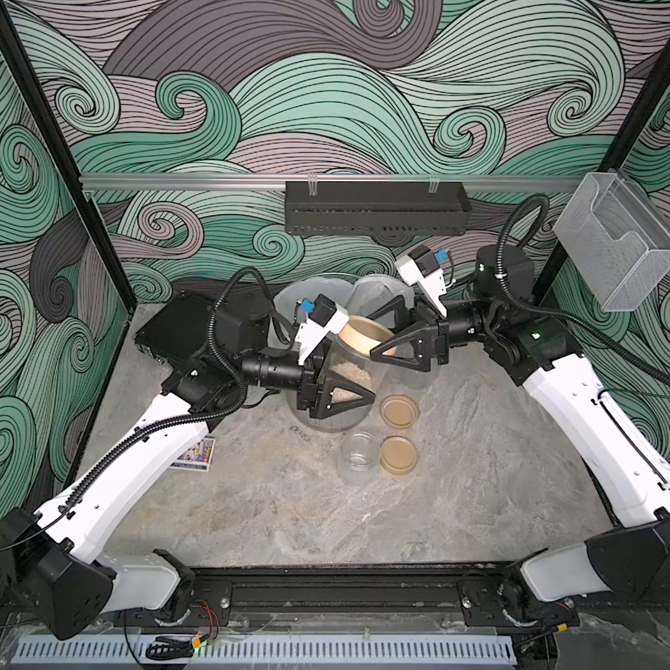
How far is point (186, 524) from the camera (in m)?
0.844
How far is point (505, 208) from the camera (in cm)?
104.0
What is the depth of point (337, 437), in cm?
95.9
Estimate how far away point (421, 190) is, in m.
0.964
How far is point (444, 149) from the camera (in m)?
0.931
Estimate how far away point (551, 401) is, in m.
0.488
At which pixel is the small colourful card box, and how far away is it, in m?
(199, 458), 0.911 m
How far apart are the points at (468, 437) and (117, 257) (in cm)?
101.1
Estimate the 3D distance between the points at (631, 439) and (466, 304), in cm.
23.5
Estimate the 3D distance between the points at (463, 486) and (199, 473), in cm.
56.2
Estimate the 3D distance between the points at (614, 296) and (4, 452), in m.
1.182
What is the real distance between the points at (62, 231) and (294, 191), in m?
0.533
